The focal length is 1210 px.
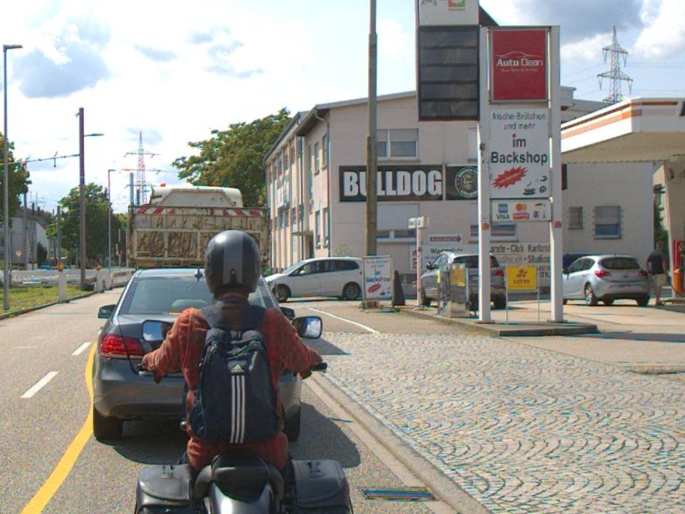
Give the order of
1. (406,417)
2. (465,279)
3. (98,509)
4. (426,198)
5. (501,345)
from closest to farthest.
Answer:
1. (98,509)
2. (406,417)
3. (501,345)
4. (465,279)
5. (426,198)

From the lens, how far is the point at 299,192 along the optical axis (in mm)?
64025

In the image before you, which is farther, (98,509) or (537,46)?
(537,46)

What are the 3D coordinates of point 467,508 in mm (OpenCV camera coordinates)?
(795, 1539, 7869)

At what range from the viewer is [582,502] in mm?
7837

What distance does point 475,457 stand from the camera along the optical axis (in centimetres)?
965

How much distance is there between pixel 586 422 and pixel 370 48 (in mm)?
27137

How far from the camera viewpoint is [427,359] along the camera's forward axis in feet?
60.3

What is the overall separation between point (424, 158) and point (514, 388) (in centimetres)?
3674

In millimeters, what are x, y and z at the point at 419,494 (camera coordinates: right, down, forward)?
(526, 1563, 8416)

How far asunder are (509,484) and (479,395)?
528 centimetres

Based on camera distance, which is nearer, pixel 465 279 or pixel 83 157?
pixel 465 279

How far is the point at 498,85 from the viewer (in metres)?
26.1

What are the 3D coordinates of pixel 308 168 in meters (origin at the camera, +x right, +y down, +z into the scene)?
(-1.68, -4.14, 59.62)

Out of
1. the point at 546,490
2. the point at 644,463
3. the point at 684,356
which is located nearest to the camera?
the point at 546,490

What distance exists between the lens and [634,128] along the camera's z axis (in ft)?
97.0

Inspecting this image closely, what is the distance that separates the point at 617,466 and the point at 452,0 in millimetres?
18090

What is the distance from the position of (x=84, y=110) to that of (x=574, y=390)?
5841 cm

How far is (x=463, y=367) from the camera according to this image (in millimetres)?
16982

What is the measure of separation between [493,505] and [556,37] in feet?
64.7

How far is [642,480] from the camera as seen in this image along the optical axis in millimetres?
8541

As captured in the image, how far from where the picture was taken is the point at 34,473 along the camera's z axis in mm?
8825

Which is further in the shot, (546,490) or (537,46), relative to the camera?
(537,46)
